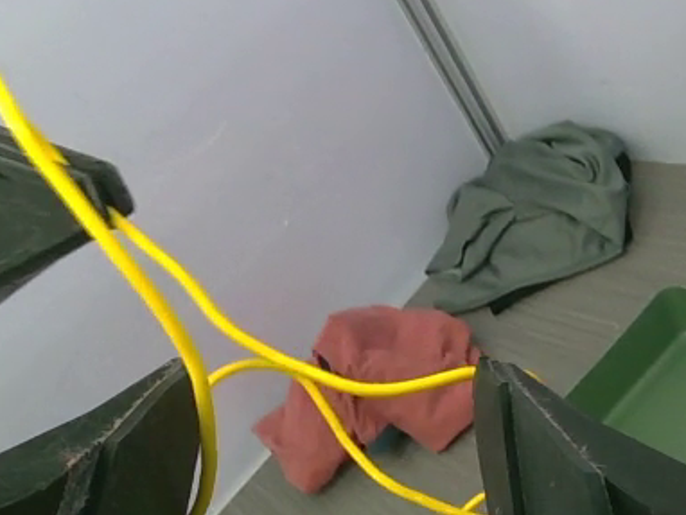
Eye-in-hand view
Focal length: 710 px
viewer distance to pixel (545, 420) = 10.5 centimetres.
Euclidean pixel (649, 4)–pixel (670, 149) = 18.2 centimetres.
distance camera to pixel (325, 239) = 88.3 centimetres.
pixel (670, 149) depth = 77.3 centimetres.
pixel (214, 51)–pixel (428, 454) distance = 48.1 centimetres.
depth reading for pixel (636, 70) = 72.6 centimetres.
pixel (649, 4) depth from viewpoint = 65.7 centimetres.
